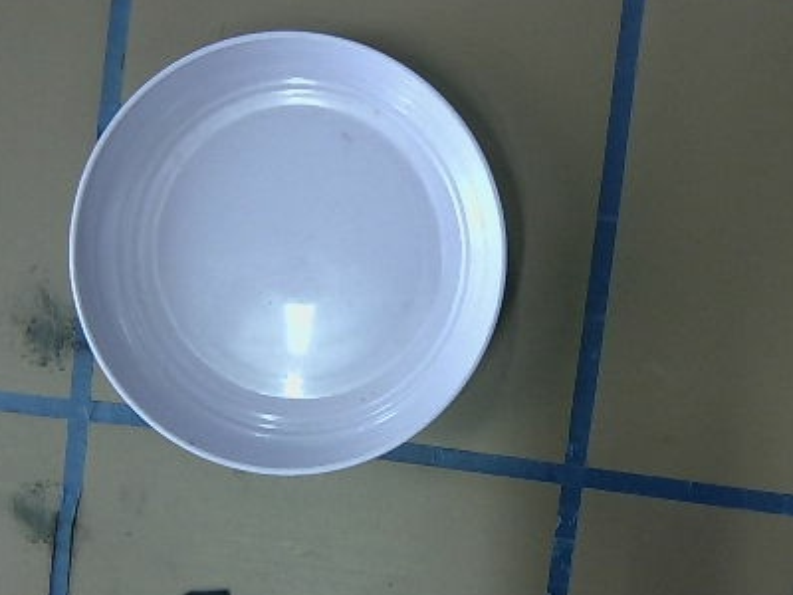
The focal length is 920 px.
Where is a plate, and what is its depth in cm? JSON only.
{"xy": [286, 231], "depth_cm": 43.6}
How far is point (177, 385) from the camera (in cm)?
43.4
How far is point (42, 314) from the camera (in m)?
0.45
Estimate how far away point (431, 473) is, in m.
0.44
